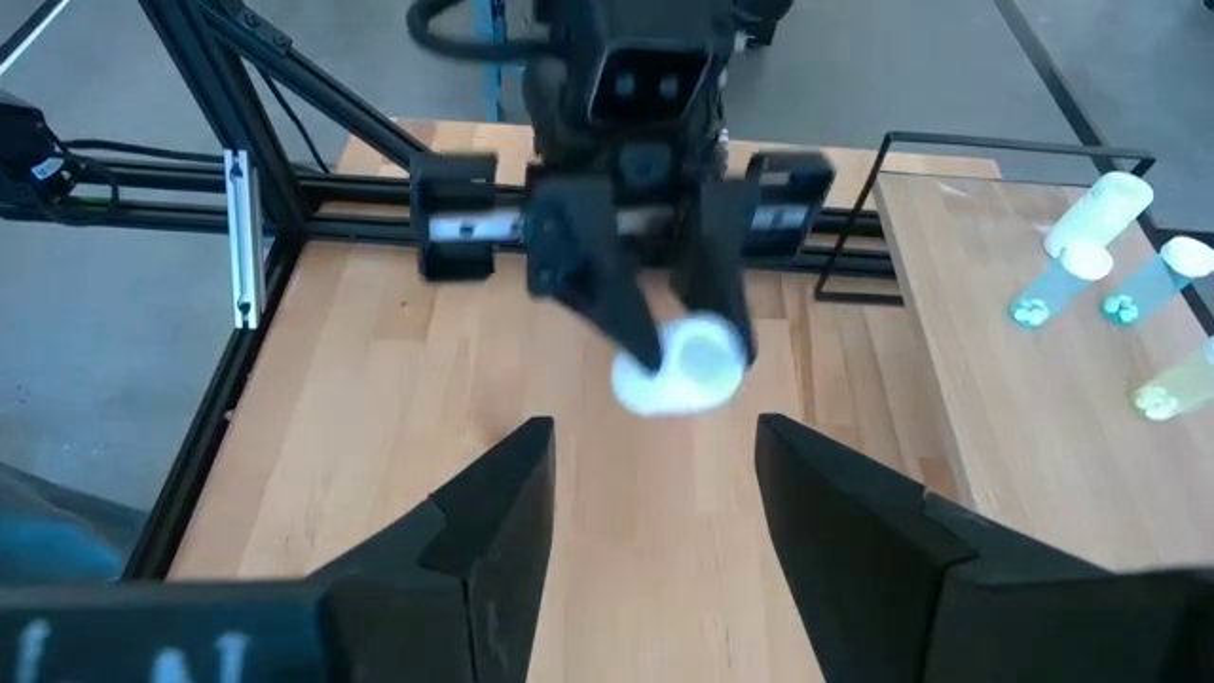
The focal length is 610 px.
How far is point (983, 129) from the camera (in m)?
2.13
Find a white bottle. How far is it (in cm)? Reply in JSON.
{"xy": [1120, 198], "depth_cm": 39.0}
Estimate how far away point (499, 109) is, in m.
1.87
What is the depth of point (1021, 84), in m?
2.29
